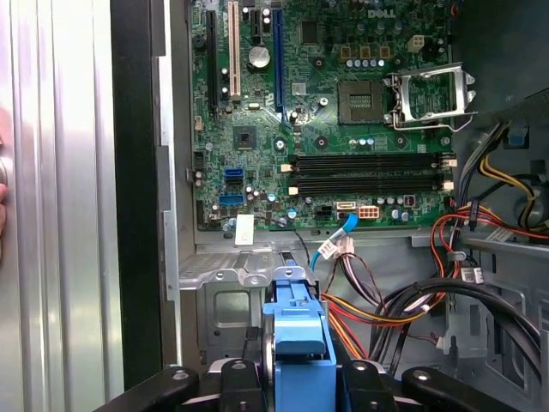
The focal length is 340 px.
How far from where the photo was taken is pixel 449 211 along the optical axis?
1.042 ft

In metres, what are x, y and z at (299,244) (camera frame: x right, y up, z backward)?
(0.025, -0.032, -0.328)

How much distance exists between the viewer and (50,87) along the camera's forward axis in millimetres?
330

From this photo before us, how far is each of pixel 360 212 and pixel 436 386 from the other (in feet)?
0.712

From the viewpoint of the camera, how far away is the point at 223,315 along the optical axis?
1.085 feet

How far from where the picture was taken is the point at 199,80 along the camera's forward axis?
314 millimetres

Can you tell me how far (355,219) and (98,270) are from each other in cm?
25.3

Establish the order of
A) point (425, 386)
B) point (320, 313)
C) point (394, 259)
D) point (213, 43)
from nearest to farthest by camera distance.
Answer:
point (425, 386) → point (320, 313) → point (213, 43) → point (394, 259)

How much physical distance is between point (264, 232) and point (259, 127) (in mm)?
98

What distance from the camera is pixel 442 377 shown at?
105 millimetres

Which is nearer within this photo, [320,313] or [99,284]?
[320,313]

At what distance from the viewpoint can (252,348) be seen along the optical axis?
0.423 feet

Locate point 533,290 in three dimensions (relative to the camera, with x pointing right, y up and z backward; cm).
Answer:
(17.5, -5.4, -22.6)

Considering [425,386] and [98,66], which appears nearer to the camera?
[425,386]

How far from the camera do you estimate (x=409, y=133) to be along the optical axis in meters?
0.320

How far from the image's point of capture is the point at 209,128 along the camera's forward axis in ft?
1.032

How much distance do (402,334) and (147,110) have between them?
0.301 m

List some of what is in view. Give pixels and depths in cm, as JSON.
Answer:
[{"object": "disk", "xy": [299, 339], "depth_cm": 11.7}]
